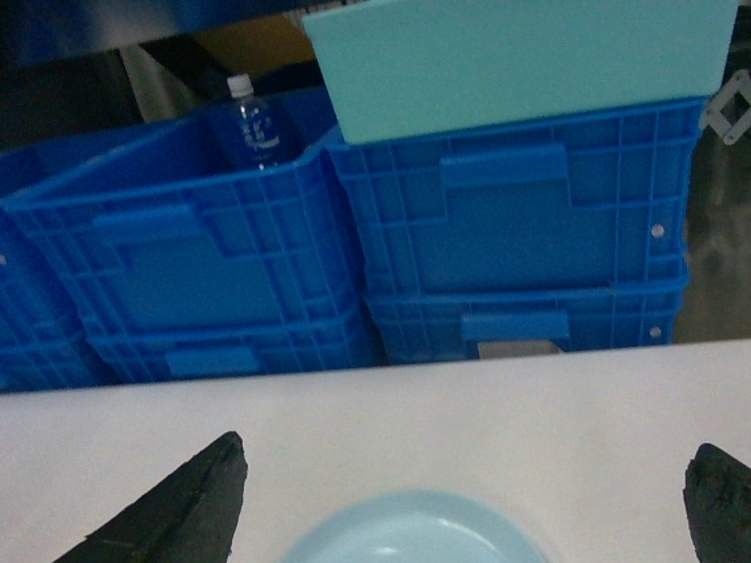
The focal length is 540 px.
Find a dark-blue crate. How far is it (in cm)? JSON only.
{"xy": [166, 239], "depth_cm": 49.8}
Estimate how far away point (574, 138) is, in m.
0.427
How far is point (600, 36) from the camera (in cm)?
38.3
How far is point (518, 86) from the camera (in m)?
0.410
